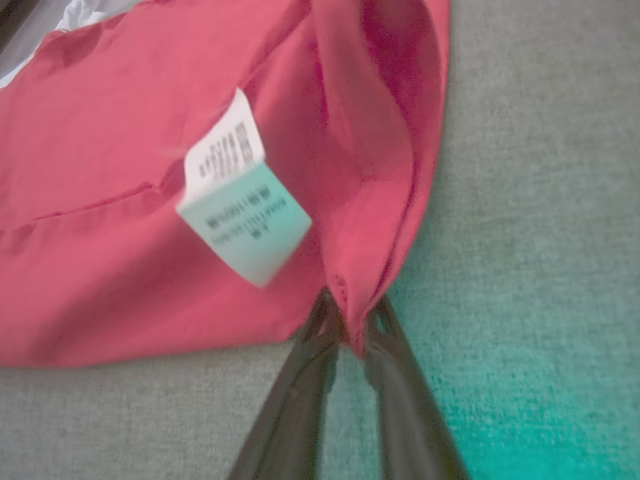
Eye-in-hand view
is the spot at (321, 255) behind the garment located at (87, 234) depth-wise
a. No b. Yes
-> a
Next, the distance between the spot at (227, 278) and the label located at (240, 207).
a. 0.105 metres b. 0.037 metres c. 0.063 metres
-> b
Give me the range from the camera to the spot at (63, 318).
a. 0.125 metres b. 0.235 metres
-> a
Which is closer to the camera if you compare the label located at (240, 207) and the spot at (130, 73)?
a. the label located at (240, 207) b. the spot at (130, 73)
-> a
Depth estimate for the spot at (41, 182), please.
a. 0.040 metres b. 0.085 metres c. 0.181 metres
-> c
Judging from the image, how far is the garment located at (87, 234) from the spot at (348, 201)?
a. 0.068 metres b. 0.202 metres c. 0.117 metres
-> c
